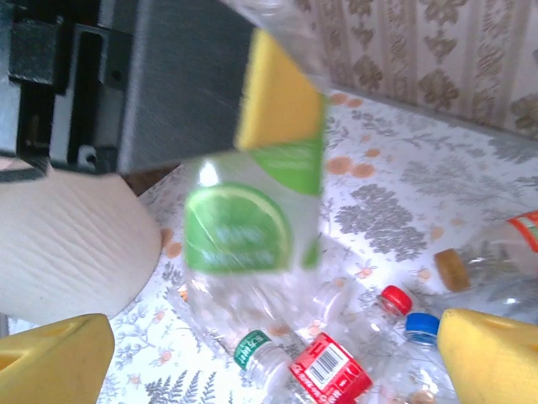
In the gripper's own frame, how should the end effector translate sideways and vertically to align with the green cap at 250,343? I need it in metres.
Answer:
left: 0.021; down: 0.191
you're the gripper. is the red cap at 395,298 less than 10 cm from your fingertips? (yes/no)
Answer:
no
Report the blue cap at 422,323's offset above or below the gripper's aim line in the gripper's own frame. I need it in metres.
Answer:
down: 0.147
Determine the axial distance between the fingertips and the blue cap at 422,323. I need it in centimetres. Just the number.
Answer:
14.4
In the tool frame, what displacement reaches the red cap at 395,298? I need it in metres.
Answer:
right: 0.118; down: 0.143; forward: 0.172
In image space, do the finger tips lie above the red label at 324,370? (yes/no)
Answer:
yes
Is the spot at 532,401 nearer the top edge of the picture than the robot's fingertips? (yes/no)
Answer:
no
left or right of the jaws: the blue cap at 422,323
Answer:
right
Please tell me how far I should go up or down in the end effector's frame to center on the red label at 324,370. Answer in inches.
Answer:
down: 6.7
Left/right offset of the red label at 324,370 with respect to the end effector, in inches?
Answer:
right: 1.7
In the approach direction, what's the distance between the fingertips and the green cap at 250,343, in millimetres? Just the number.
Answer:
163
